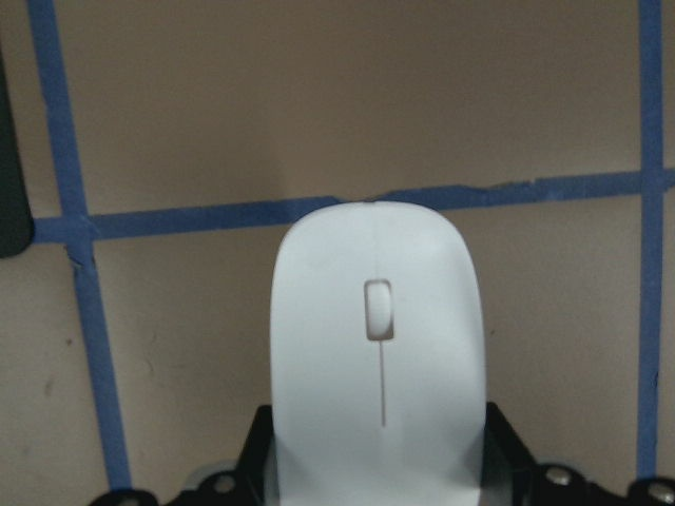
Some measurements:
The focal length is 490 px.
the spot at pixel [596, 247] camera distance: 214 millimetres
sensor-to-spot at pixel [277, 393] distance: 140 millimetres
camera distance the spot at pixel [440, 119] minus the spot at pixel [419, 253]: 57 millimetres
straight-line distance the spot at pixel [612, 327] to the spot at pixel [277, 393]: 161 millimetres
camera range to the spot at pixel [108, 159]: 193 millimetres
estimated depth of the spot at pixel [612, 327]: 220 millimetres
